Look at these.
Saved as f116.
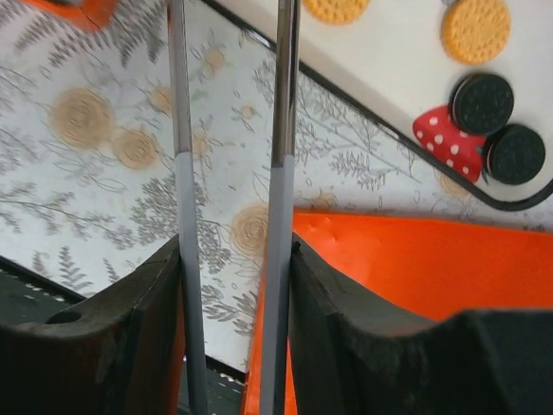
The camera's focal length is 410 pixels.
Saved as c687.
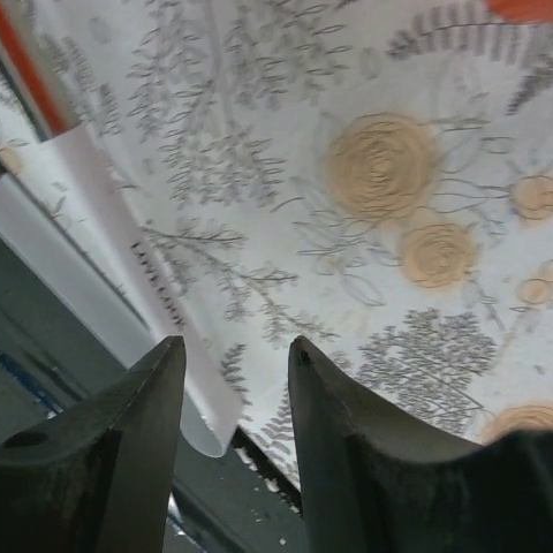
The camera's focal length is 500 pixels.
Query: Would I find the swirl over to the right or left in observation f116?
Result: Left
